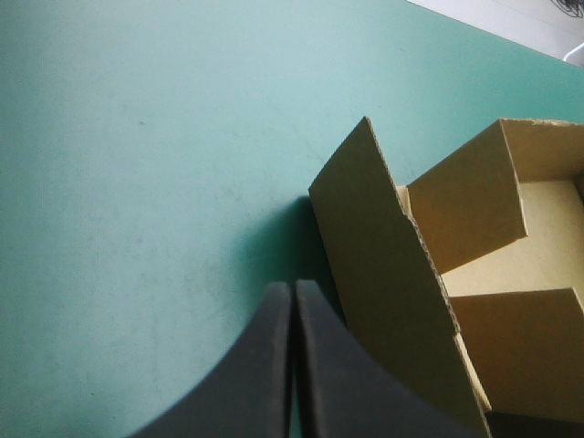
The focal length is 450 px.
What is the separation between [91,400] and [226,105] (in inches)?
8.55

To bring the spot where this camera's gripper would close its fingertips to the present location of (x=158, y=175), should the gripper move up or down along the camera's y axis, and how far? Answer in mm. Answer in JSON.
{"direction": "up", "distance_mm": 45}

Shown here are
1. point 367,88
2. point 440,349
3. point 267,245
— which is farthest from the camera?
point 367,88

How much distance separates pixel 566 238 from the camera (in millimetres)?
471

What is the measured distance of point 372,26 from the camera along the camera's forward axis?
0.500 m

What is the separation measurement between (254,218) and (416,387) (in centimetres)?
14.5

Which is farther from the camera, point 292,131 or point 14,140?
point 292,131

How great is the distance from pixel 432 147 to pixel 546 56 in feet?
1.257

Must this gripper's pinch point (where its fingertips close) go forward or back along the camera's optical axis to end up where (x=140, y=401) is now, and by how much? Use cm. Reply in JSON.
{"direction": "forward", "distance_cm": 10.9}

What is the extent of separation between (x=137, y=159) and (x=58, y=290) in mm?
94

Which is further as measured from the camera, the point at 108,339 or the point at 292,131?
the point at 292,131

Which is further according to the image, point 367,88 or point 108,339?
point 367,88

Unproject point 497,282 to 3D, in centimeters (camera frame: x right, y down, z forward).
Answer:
(18.1, 7.4, 39.3)

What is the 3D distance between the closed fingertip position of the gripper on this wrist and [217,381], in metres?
0.049

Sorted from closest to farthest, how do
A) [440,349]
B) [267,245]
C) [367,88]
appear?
[440,349] < [267,245] < [367,88]

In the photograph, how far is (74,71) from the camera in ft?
0.985

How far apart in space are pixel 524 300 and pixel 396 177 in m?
0.155

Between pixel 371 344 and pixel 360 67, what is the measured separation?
0.286 metres

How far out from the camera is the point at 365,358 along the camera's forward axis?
8.1cm

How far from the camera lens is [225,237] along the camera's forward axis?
11.59 inches

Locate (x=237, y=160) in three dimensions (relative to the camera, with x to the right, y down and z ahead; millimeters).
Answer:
(-37, -27, 329)

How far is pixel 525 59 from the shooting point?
64.7cm

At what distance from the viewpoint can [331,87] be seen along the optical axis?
418 millimetres

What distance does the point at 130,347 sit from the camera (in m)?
0.239

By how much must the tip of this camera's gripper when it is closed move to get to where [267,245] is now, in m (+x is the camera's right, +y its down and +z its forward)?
(-0.016, 0.002, 0.186)

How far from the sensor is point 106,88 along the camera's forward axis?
1.003 ft

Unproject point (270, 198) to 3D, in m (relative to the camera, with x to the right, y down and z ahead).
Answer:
(-0.013, 0.001, 0.326)
